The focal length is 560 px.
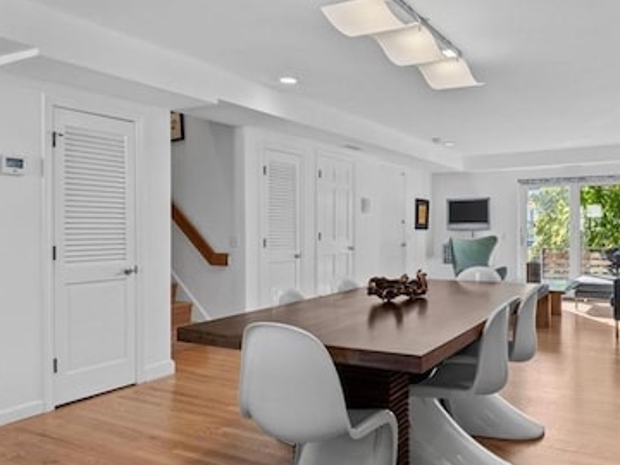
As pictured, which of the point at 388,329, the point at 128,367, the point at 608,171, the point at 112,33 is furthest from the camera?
the point at 608,171

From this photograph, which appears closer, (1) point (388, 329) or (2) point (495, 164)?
(1) point (388, 329)

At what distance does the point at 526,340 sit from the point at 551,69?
2.42 m

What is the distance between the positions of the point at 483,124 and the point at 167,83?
12.4 feet

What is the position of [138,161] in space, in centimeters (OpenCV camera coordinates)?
(-125, -53, 437)

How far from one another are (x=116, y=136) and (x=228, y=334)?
252cm

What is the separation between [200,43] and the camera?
12.5ft

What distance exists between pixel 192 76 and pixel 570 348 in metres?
4.00

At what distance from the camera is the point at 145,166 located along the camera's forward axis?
4.44m

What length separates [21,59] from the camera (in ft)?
10.9

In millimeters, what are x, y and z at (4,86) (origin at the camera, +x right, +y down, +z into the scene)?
(-1789, -860, 3599)

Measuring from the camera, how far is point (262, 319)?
2549 millimetres

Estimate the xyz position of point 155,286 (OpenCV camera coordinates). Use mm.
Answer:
(-1167, 423, 4513)

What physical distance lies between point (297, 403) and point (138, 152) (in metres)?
3.04

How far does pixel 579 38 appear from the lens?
345 cm

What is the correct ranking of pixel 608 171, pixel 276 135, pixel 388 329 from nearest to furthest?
pixel 388 329 < pixel 276 135 < pixel 608 171

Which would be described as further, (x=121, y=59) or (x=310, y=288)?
(x=310, y=288)

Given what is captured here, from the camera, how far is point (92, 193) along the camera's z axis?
13.4 ft

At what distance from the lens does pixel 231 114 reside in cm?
489

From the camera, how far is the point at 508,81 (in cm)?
451

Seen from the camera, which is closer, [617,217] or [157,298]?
[157,298]

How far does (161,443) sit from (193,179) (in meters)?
3.41

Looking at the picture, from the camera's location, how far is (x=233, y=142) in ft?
18.1
